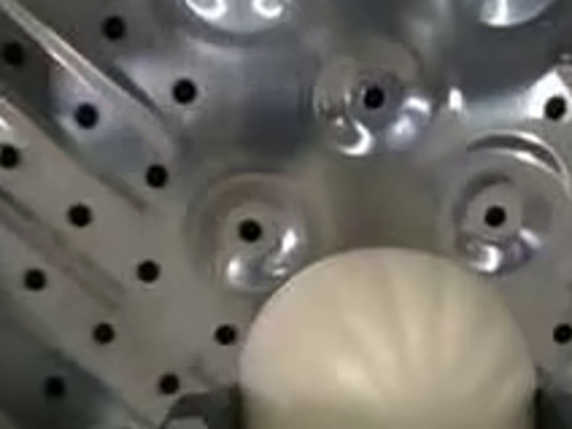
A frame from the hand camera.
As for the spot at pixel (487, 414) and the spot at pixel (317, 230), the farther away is the spot at pixel (317, 230).
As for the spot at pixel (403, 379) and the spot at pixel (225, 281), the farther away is the spot at pixel (225, 281).
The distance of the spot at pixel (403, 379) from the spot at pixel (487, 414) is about two centimetres.
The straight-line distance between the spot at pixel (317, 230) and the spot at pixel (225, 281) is three centimetres.
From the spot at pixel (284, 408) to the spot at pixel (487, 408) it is five centimetres.
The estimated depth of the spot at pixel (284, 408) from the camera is twenty-one centimetres.
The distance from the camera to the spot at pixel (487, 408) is twenty-one centimetres.
